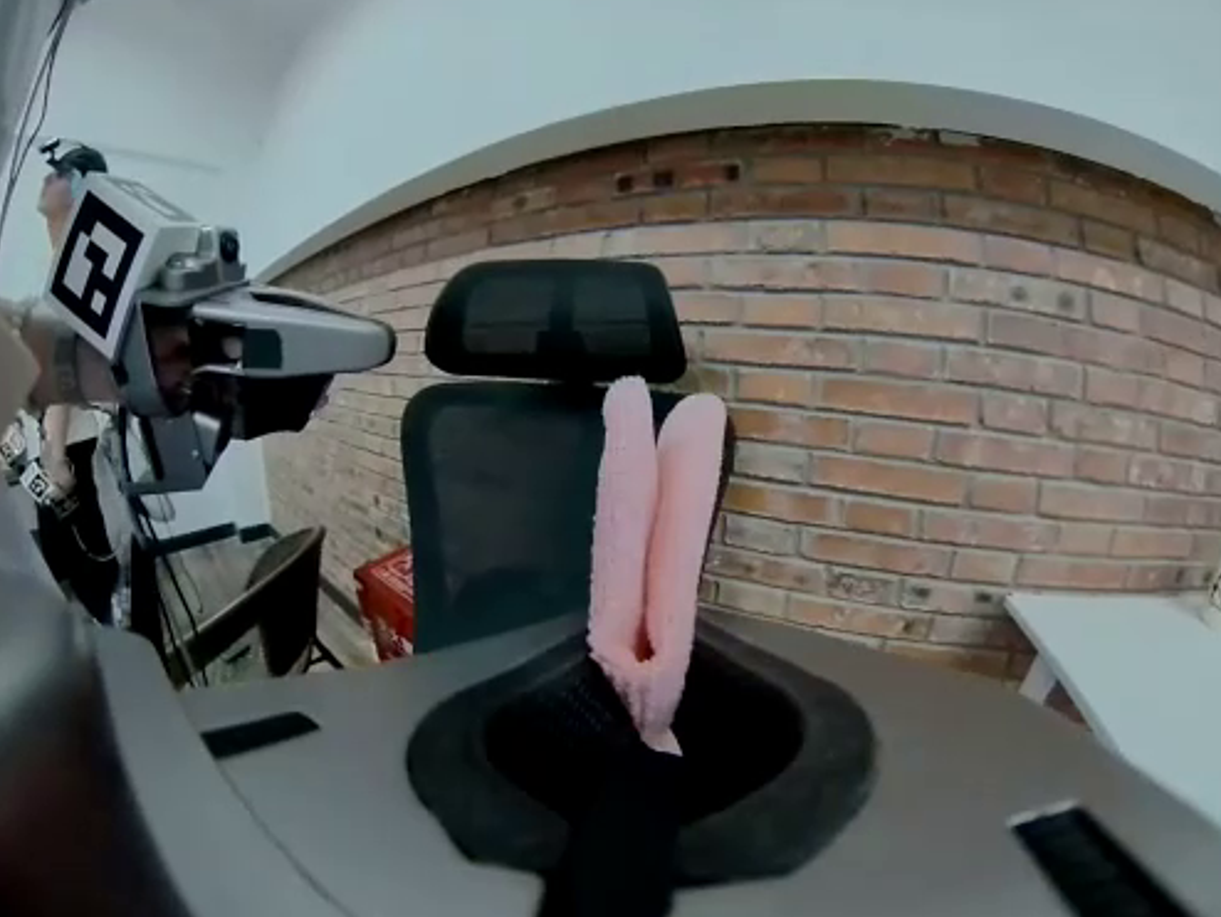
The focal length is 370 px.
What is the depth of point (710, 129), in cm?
59.2
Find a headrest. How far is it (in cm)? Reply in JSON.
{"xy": [522, 320], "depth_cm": 51.4}
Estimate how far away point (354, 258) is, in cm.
101.1
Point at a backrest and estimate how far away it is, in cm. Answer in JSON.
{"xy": [500, 456], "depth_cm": 57.2}
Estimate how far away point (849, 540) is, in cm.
55.5
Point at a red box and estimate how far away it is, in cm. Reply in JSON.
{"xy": [384, 584], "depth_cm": 71.3}
